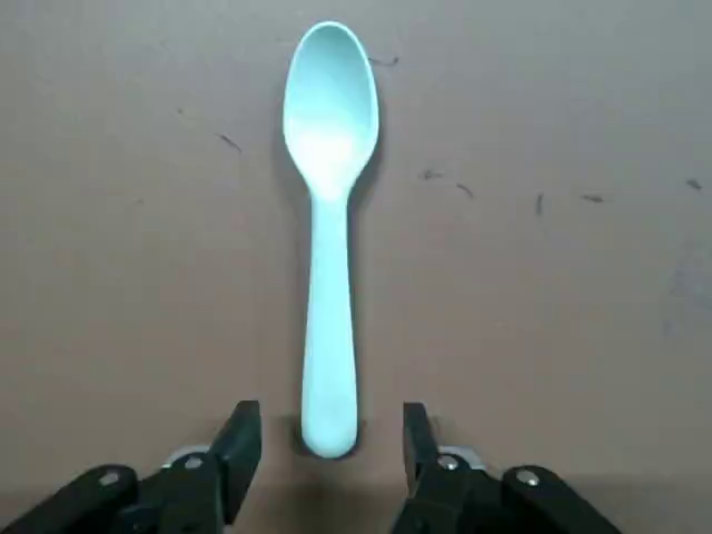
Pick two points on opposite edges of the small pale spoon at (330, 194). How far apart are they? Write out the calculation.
Real span: about 15.5 cm
Edge pixels: (330, 21), (330, 457)
Span in the image = 457 - 21 = 436 px
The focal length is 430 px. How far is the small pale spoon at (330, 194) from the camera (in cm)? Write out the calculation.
Depth = focal length * real span / span in the image = 430 * 15.5 / 436 = 15.3 cm
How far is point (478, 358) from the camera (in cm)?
16.6
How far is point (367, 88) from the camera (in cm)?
14.6
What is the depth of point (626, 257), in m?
0.16
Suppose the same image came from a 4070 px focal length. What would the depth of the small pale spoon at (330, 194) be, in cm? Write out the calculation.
Depth = focal length * real span / span in the image = 4070 * 15.5 / 436 = 144.7 cm
